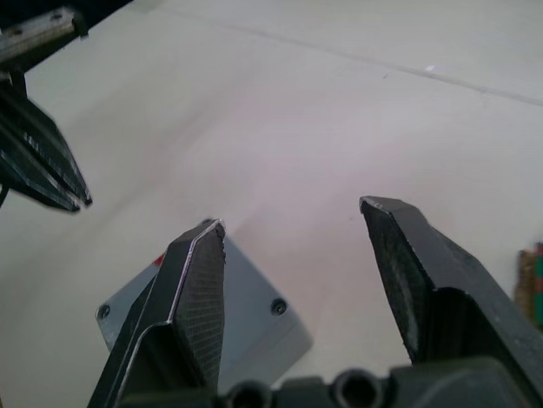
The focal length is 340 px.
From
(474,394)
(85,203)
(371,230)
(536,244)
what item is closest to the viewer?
(474,394)

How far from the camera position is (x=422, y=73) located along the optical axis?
0.306 meters

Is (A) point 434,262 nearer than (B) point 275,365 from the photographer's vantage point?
Yes

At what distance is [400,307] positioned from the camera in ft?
0.249

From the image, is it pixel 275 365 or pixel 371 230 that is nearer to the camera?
pixel 371 230

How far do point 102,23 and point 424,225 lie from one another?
0.668 metres

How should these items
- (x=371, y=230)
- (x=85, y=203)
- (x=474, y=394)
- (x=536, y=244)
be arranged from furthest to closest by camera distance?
(x=536, y=244), (x=85, y=203), (x=371, y=230), (x=474, y=394)

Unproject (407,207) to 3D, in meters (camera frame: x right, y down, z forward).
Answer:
(0.033, 0.001, 0.081)

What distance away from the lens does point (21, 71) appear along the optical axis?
0.526 feet

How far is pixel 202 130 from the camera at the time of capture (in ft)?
1.056

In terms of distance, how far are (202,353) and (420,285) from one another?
0.152 feet

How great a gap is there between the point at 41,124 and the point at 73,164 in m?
0.026

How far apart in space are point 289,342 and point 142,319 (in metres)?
0.115

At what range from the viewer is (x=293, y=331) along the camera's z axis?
161 mm

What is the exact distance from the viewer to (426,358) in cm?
6.7

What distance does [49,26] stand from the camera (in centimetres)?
17.6

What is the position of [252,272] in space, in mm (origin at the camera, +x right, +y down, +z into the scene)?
(-9, 32, 161)

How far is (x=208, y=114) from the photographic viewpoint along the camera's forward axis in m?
0.337

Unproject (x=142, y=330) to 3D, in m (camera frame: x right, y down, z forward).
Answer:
(-0.023, 0.023, 0.061)

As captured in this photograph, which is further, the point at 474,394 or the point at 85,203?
the point at 85,203

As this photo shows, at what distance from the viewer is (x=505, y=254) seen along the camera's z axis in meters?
0.190

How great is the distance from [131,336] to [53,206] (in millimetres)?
97
